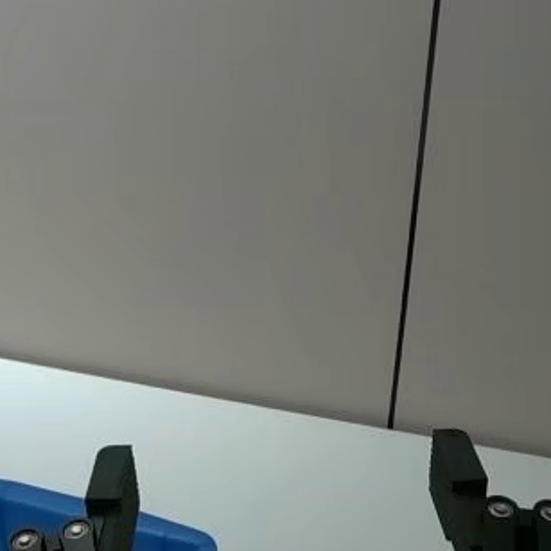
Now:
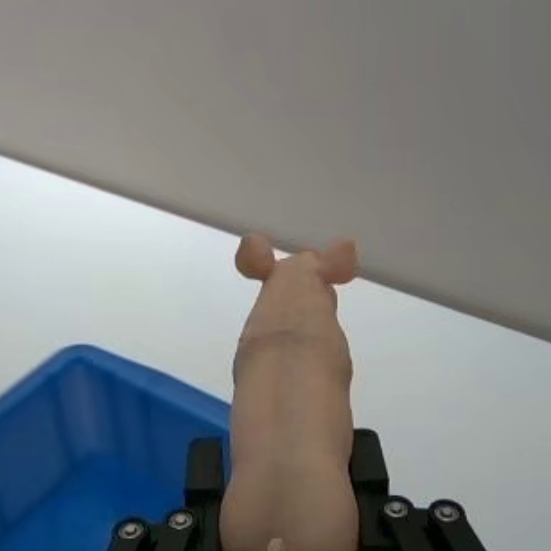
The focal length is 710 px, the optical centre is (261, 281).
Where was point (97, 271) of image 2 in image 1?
out of view
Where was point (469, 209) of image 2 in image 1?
[260, 320]
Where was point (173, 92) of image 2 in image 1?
out of view
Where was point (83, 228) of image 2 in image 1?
out of view
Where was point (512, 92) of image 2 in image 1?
[277, 225]
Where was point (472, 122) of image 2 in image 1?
[251, 251]
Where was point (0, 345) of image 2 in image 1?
out of view
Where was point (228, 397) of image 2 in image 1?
hidden
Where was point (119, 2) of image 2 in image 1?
out of view
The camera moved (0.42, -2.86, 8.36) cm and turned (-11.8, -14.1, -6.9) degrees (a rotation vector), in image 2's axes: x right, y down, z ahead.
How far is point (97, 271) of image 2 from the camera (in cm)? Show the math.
In image 1: out of view, so can't triangulate
Depth ~ 54.0 cm
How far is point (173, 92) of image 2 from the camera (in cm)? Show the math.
In image 1: out of view, so can't triangulate
Depth ~ 55.8 cm
